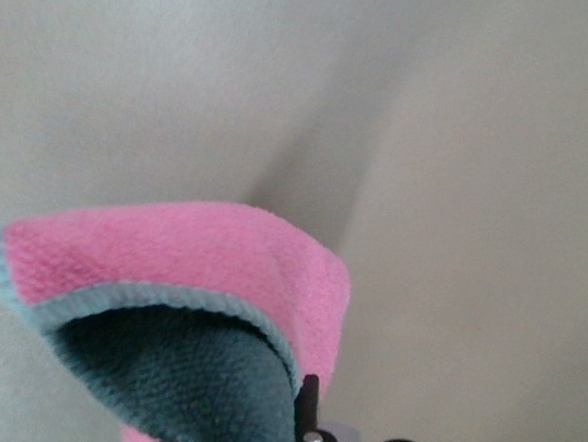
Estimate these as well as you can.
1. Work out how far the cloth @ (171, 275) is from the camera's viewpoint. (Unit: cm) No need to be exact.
13 centimetres
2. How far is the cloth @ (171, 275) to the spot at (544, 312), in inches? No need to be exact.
13 inches
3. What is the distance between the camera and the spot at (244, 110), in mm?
268 millimetres
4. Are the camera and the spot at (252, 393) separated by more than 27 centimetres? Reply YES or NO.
NO
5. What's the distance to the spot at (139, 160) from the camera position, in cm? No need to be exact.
27 centimetres
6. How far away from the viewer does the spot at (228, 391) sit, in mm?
115 millimetres
